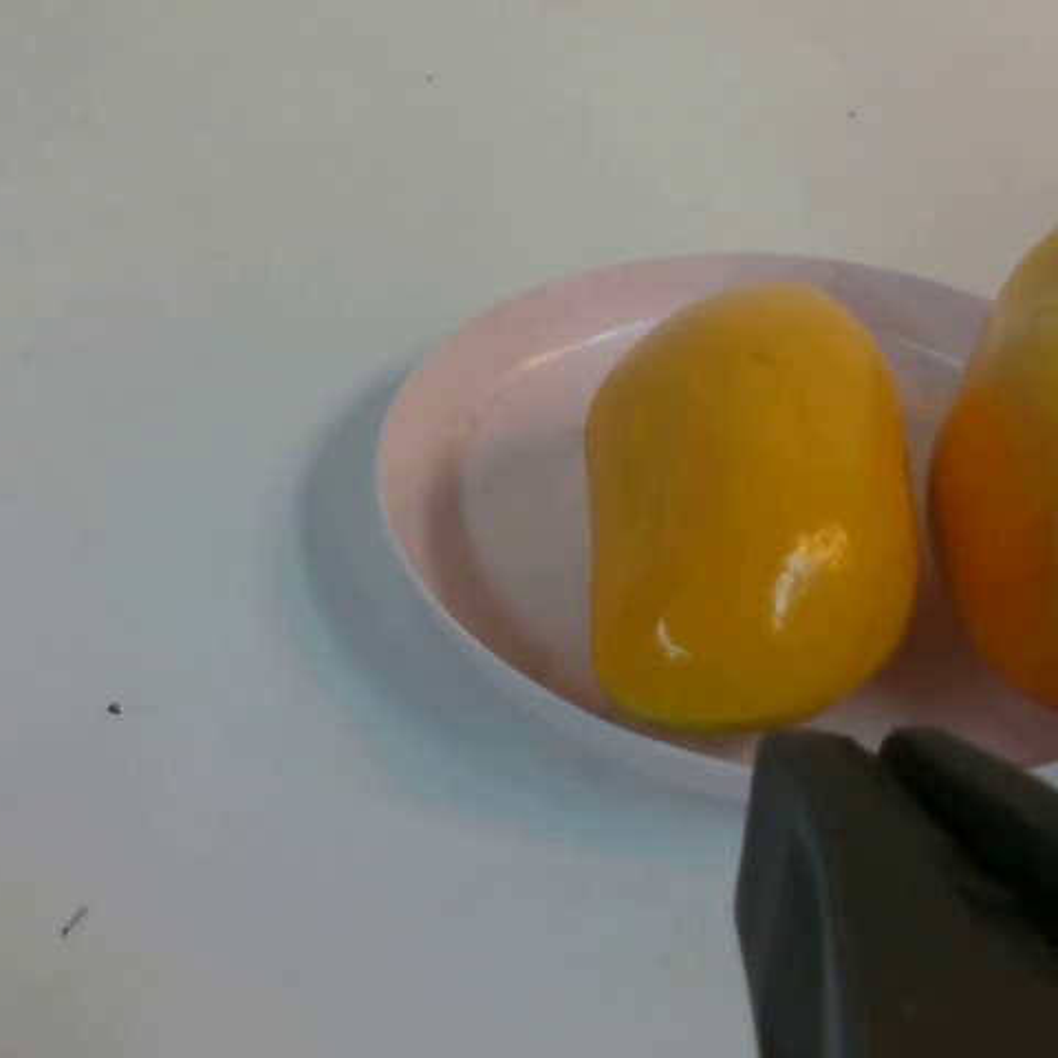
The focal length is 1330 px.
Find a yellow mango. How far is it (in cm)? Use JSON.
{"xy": [746, 430], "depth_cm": 25.6}
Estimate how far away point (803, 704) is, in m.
0.244
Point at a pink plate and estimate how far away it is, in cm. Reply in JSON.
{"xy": [481, 490], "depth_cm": 33.5}
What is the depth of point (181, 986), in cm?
23.9
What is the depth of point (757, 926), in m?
0.105
